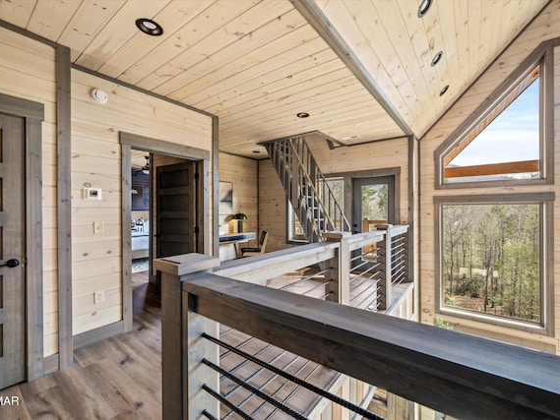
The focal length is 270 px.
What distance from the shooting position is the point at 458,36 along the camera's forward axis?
9.17ft

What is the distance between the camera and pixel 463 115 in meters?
4.12

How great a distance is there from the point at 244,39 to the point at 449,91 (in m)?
3.20

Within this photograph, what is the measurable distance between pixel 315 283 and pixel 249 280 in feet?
10.00

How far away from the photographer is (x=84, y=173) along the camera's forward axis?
8.17 ft

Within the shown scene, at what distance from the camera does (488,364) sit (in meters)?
0.48

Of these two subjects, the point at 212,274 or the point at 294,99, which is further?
the point at 294,99

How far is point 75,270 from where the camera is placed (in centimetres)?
242

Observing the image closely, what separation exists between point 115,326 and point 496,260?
195 inches

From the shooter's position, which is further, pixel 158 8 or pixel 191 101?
pixel 191 101

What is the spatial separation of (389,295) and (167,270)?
9.54 feet

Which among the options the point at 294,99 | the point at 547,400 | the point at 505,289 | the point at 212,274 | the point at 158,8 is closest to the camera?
the point at 547,400

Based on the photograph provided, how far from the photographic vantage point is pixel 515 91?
3949 mm

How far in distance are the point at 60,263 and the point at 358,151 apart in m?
4.41

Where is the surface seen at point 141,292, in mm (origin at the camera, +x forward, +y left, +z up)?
(4123, 2036, -1220)

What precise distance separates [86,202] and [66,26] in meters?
1.35

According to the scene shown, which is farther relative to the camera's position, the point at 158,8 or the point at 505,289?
the point at 505,289

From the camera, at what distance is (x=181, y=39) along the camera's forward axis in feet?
6.84

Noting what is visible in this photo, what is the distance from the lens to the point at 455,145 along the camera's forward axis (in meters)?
4.24

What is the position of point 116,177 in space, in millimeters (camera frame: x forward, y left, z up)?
(2725, 1580, 315)

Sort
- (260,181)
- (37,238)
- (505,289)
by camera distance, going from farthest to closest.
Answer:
(260,181), (505,289), (37,238)

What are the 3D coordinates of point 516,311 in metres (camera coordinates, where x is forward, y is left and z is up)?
(3.80, -3.40, -1.46)

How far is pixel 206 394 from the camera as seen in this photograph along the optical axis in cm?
106
